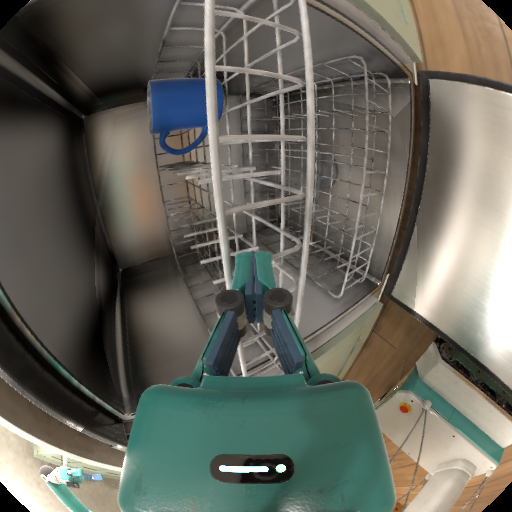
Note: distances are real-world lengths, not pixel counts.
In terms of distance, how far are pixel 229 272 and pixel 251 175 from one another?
0.085 meters

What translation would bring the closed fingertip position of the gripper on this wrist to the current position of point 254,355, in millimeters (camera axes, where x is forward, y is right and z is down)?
(227, -2, 176)

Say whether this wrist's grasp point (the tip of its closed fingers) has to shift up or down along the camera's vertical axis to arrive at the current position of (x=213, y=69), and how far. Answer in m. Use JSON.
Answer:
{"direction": "up", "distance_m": 0.115}

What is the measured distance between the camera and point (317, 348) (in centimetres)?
39.9

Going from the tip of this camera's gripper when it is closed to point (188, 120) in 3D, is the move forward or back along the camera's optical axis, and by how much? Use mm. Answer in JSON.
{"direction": "forward", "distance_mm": 78}

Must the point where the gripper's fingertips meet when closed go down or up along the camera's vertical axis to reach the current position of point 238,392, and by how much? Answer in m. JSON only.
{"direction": "down", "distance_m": 0.025}

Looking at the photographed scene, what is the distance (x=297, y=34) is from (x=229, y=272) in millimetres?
188

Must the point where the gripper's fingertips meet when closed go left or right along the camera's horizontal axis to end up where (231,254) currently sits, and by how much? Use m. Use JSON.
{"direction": "left", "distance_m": 0.029}

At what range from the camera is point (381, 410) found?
464 mm

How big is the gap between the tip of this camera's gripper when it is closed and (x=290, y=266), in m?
0.493

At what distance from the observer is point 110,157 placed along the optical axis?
0.450 m

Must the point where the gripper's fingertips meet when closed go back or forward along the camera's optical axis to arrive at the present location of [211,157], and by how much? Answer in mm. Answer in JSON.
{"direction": "back", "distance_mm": 31}

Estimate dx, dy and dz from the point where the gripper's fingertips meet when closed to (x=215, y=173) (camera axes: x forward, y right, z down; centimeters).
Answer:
(-2.7, -2.2, -6.1)

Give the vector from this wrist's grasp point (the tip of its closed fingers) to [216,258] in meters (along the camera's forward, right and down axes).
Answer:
(0.107, -0.046, -0.011)

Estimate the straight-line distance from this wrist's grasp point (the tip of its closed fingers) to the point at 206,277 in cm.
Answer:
47.3

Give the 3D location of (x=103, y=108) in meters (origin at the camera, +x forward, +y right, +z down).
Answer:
(0.362, -0.435, -0.421)

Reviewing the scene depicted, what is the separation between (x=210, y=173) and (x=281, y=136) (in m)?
0.098

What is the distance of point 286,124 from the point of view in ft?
2.072

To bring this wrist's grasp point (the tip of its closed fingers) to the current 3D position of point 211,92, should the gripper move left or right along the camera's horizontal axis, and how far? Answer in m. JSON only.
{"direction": "left", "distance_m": 0.023}

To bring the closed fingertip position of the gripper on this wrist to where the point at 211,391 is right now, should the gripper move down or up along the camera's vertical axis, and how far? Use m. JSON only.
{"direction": "down", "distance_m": 0.025}
